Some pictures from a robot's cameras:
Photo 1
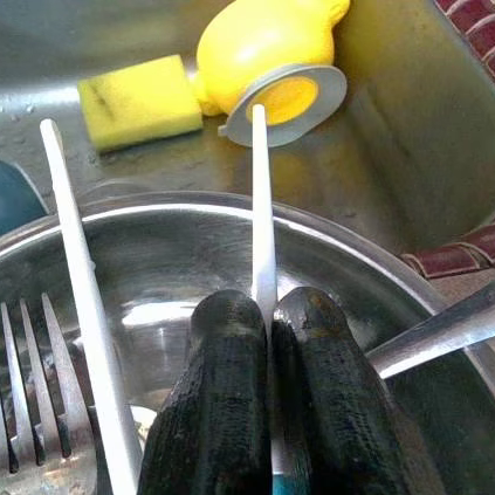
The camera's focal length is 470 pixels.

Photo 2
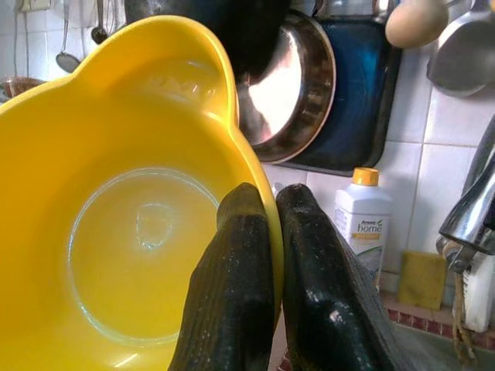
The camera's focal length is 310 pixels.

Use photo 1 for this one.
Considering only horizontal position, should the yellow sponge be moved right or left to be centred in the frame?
right
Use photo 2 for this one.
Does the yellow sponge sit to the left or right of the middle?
right
